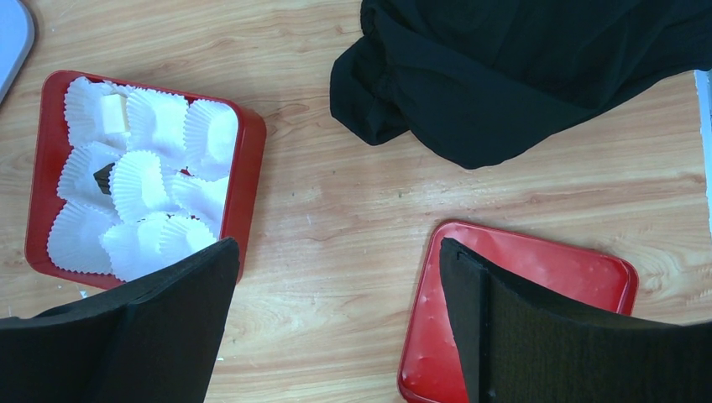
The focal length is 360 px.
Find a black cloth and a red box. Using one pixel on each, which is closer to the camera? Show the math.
Black cloth: pixel (483, 73), depth ≈ 25.5 cm
Red box: pixel (53, 150), depth ≈ 32.9 cm
Compare the depths: 25.5 < 32.9
Closer: black cloth
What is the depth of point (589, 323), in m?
0.060
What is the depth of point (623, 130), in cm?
32.0
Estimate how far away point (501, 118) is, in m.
0.271
